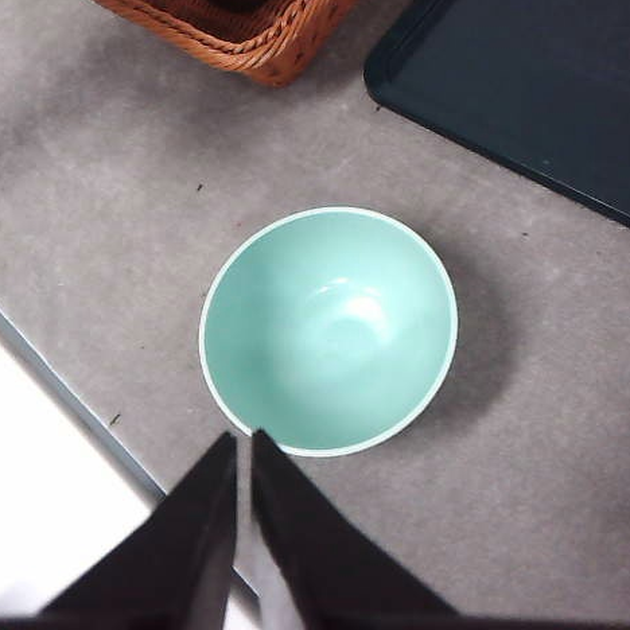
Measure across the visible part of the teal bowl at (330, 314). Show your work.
Actual size ≈ 11.4 cm
Edges: (199, 331), (457, 331)
Size in pixels = 457 - 199 = 258 px
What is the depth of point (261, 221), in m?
0.37
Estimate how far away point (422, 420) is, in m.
0.30
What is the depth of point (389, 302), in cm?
31.1
